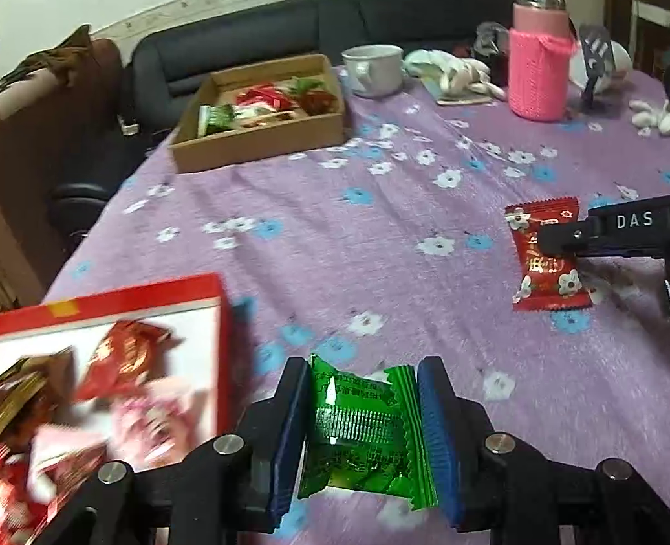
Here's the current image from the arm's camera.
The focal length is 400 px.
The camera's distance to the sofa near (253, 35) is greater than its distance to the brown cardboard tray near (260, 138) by 90.1 centimetres.
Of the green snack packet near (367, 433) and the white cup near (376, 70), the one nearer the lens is the green snack packet.
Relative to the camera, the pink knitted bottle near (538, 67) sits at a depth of 38.3 centimetres.
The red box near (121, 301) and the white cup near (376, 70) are 44.0 centimetres apart.
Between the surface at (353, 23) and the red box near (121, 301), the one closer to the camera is the red box near (121, 301).
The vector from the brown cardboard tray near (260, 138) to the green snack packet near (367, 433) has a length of 38.5 centimetres.
